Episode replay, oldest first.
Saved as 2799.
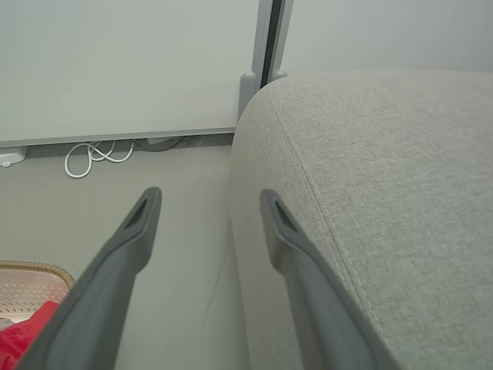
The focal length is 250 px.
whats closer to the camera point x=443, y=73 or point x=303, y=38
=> point x=443, y=73
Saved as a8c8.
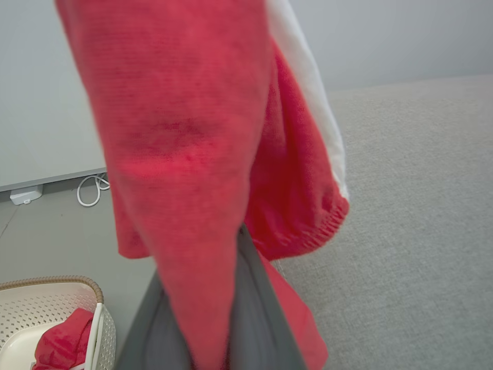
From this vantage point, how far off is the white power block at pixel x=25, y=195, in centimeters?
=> 74.9
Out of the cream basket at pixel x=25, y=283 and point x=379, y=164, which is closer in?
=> point x=379, y=164
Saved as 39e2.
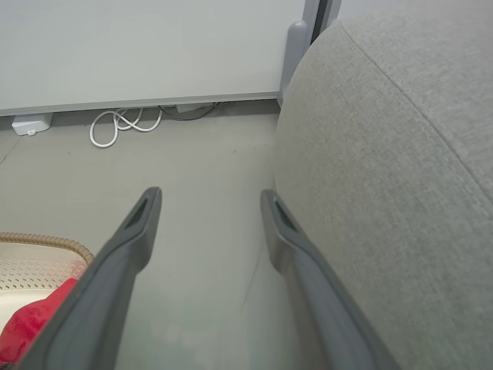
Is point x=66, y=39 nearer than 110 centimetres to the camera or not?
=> yes
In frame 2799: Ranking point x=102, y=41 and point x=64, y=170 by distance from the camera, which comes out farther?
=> point x=64, y=170
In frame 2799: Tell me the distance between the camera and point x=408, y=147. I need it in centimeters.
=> 22.8
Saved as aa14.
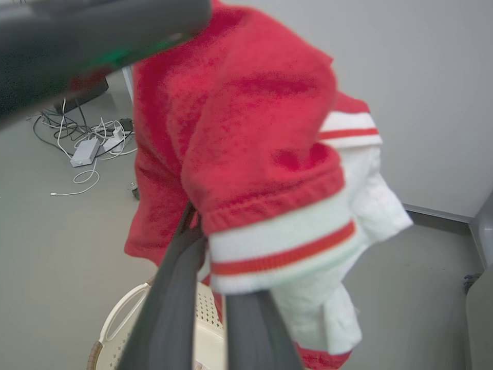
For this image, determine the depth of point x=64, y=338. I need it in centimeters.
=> 51.3
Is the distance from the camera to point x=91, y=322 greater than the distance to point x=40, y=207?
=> no
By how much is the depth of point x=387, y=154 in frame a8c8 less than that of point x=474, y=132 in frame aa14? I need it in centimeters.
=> 22.4
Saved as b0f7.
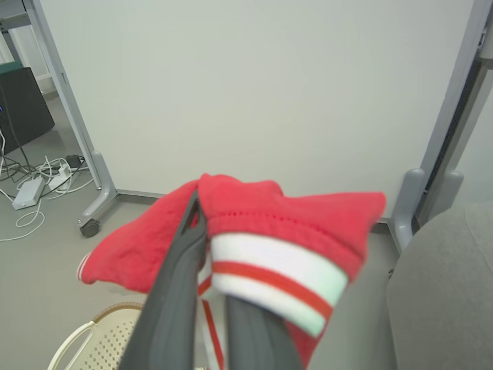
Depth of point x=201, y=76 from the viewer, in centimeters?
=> 61.4
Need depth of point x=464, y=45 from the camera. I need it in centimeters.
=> 49.4
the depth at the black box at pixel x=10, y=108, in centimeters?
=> 143.4
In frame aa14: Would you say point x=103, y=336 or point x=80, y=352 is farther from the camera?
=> point x=80, y=352
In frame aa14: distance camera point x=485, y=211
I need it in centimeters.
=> 63.0
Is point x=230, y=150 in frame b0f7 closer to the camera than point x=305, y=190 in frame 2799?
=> no
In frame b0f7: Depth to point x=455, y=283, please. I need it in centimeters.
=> 32.3
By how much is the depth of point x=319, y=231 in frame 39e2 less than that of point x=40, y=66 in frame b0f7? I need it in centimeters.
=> 173.6
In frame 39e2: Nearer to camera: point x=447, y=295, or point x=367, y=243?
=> point x=447, y=295
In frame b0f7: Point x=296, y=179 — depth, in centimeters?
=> 73.2
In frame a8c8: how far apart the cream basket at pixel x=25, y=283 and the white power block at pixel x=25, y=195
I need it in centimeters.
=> 51.9
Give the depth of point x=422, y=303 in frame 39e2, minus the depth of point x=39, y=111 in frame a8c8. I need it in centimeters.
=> -47.4
